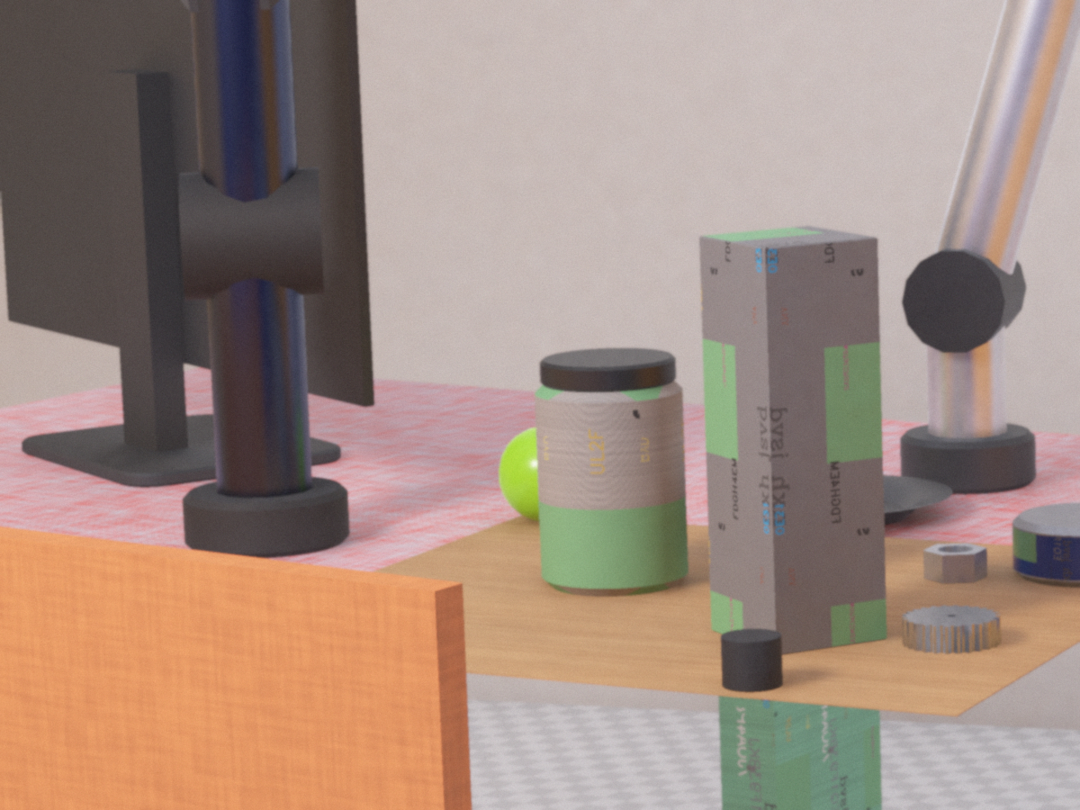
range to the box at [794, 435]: 6.3 feet
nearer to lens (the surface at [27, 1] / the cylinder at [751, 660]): the cylinder at [751, 660]
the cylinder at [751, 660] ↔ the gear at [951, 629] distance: 0.4 feet
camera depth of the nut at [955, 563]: 6.9 feet
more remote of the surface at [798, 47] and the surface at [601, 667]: the surface at [798, 47]
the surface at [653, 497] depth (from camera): 6.8 feet
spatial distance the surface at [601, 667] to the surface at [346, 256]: 1.7 feet
